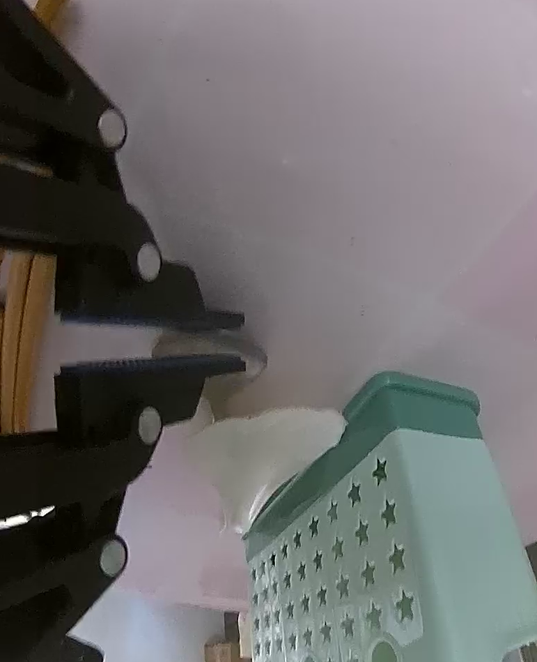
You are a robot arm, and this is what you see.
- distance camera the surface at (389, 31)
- about 0.074 m
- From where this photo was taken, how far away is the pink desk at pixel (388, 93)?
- about 0.084 m
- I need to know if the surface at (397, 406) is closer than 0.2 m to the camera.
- yes
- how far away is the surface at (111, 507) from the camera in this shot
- about 0.072 m
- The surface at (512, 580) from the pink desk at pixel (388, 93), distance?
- about 0.145 m
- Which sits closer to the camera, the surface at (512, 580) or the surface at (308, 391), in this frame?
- the surface at (512, 580)
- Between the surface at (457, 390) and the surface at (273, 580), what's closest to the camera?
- the surface at (457, 390)
